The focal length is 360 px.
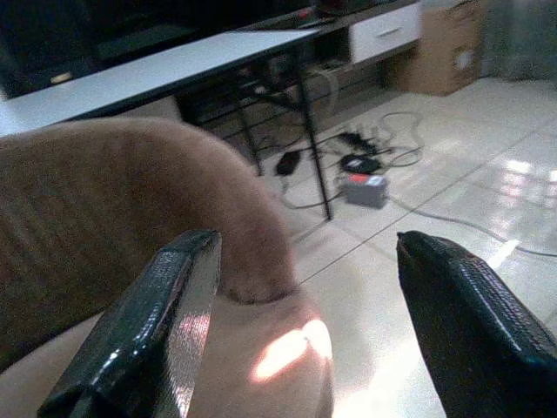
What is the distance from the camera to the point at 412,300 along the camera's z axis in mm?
94

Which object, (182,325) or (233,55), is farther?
(233,55)

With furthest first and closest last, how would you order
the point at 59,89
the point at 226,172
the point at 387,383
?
1. the point at 59,89
2. the point at 387,383
3. the point at 226,172

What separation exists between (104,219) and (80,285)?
0.450ft

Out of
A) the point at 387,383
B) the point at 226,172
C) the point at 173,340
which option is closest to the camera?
the point at 173,340

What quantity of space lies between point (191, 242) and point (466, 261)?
0.202 feet

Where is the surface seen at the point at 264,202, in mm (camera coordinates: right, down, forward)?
(-32, -15, 598)

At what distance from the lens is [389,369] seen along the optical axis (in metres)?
0.878

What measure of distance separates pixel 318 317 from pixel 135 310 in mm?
583

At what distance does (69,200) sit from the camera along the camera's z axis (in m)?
0.656

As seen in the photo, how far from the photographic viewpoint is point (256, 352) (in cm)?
56.9

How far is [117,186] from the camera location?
0.670m

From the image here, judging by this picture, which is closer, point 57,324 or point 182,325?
point 182,325

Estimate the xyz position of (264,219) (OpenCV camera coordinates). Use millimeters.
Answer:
(-33, 13, 601)

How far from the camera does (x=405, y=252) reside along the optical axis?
0.324 ft

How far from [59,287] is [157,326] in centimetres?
73.6

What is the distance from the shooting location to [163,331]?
0.060 meters

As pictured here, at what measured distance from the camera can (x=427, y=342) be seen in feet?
0.271

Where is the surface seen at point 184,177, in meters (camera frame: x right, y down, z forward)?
(-0.178, -0.061, 0.633)

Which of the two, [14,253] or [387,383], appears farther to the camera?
[387,383]

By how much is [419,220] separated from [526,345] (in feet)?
4.244

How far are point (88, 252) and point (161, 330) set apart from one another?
71.1cm

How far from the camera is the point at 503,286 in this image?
69 millimetres
